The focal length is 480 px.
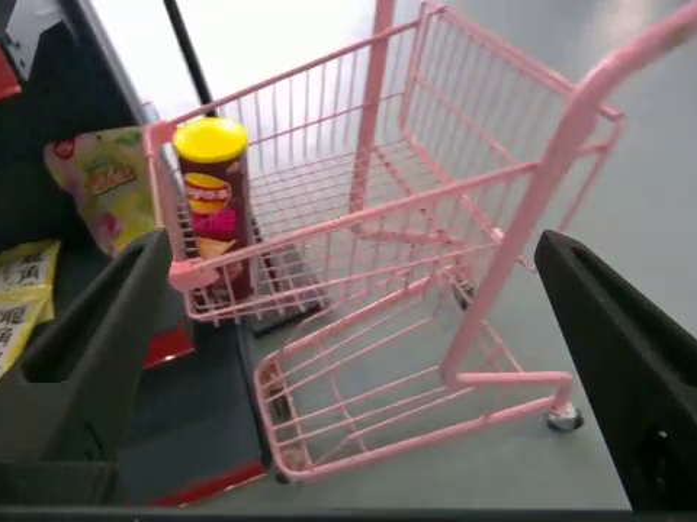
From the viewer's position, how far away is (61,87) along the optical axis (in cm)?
65.3

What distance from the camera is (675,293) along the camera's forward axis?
1313 millimetres

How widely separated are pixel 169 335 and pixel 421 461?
0.642m

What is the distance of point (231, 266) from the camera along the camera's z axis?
1.541 feet

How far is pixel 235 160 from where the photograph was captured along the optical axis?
1.402 feet

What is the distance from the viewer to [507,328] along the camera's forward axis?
1238 millimetres

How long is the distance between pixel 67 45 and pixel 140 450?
2.463 feet

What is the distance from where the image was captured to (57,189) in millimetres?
743

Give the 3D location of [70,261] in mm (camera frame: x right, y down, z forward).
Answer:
(-464, 1, 758)

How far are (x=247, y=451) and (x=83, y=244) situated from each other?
49.4cm

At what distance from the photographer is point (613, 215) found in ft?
4.920

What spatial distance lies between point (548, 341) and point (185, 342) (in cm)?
91.4

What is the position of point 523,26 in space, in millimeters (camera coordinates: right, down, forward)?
(867, -1173, 2434)

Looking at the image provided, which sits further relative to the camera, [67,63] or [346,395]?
[346,395]

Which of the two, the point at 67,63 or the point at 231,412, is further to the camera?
the point at 231,412

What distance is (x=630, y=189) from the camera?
1.563 m

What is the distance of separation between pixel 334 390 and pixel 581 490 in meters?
0.535

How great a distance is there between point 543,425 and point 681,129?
1265 millimetres

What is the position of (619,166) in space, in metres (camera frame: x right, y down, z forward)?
(0.887, -0.314, 1.629)

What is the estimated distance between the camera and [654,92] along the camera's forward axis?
1.858 metres

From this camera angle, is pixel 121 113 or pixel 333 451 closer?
pixel 121 113
